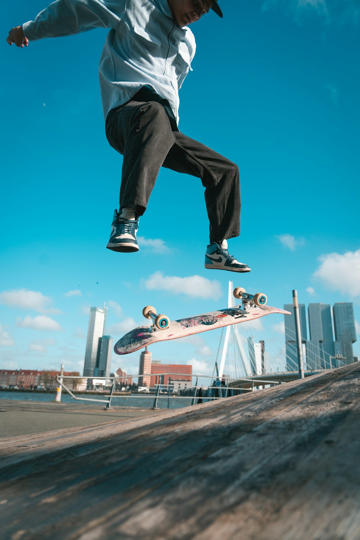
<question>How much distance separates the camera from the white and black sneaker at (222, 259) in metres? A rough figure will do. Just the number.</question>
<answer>2.1</answer>
